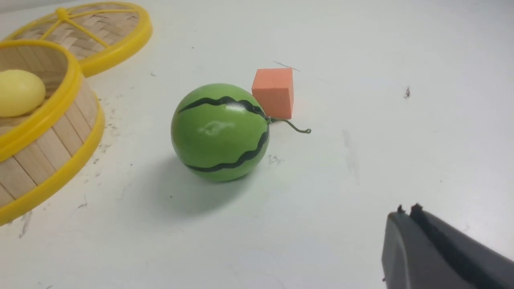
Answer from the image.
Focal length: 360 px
If this image were projected onto a thin screen and watched from behind the screen, would the green watermelon ball appear to the left or right of the smooth pale yellow bun?
Left

Between the claim that the green watermelon ball is further left than the smooth pale yellow bun and the claim that the smooth pale yellow bun is further left than the green watermelon ball, which is mistaken, the second claim or the first claim?
The first claim

